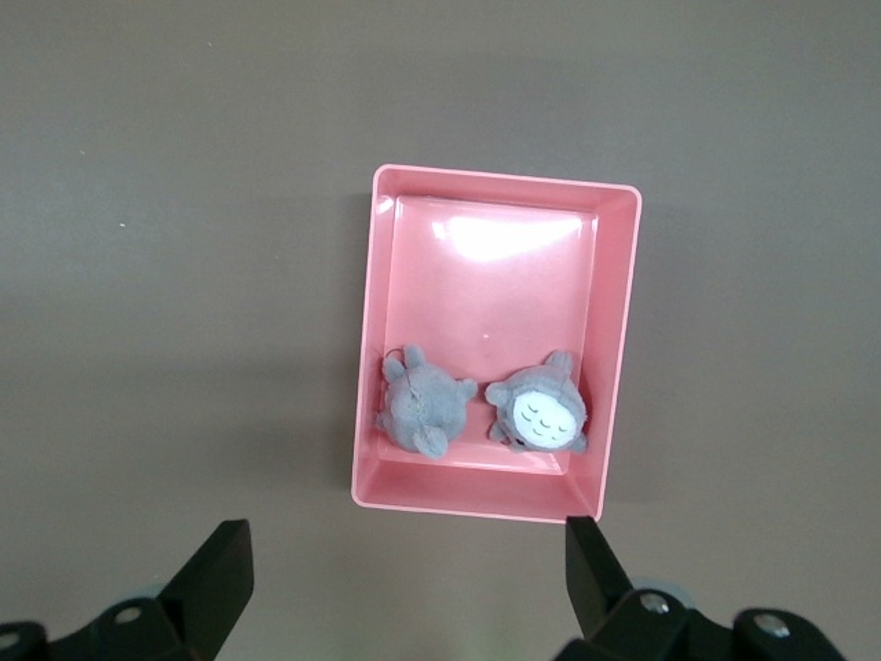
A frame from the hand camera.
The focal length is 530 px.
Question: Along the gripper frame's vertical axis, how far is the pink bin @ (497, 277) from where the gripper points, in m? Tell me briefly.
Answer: Move 0.071 metres up.

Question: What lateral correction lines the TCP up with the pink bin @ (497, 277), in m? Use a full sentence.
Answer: In the left-right direction, the pink bin @ (497, 277) is displaced from the claw by 0.073 metres right.

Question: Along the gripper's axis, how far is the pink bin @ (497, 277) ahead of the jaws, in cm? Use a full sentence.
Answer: Along where the gripper points, the separation between its tips and the pink bin @ (497, 277) is 42.4 centimetres.

